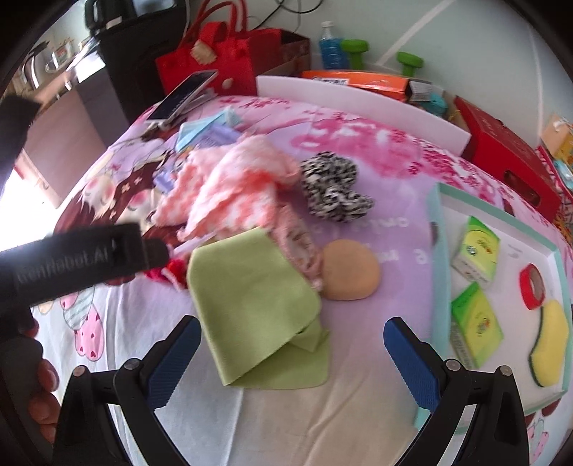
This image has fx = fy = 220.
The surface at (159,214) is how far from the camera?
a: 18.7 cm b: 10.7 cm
a
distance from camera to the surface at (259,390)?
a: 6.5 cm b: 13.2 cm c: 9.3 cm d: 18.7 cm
b
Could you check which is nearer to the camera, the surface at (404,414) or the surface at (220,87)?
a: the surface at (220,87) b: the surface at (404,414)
b
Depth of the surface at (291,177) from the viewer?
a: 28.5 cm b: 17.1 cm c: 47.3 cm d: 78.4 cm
b
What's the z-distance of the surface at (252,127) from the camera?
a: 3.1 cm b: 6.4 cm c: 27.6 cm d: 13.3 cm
c
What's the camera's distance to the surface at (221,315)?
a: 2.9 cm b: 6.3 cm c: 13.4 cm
c
